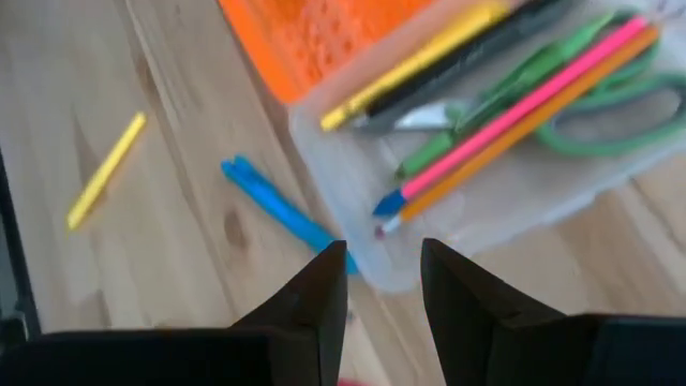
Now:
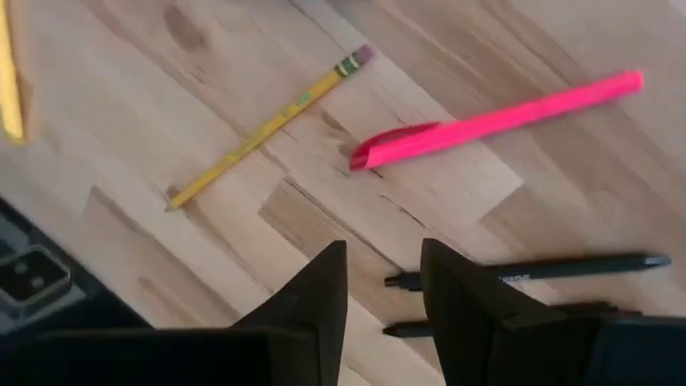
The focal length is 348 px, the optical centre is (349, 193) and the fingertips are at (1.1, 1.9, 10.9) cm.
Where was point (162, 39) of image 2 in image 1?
[216, 227]
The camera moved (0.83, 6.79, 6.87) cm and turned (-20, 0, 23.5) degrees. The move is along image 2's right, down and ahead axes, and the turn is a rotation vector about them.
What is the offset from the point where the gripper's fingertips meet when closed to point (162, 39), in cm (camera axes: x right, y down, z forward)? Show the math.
Same point in image 1: (216, 227)
Lens distortion: small
With the camera's turn undone = (216, 227) rotated by (20, 0, -23.5) degrees = (216, 158)
Disparity in y = 158 - 39 = 119 px
Pixels from centre = 158 - 193 = -35 px
Depth = (focal length * move down - pixels from centre * move ahead) / disparity = (348 * 6.79 - (-35) * 6.87) / 119 = (2362.92 - (-240.45)) / 119 = 2603.37 / 119 = 21.9 cm
Right of the camera: about -12.0 cm
Down from the camera: about -9.8 cm
Offset = (right, down, depth) - fingertips = (-12.0, -9.8, 21.9) - (1.1, 1.9, 10.9) = (-13.1, -11.7, 11.0) cm
Between the fingers? no
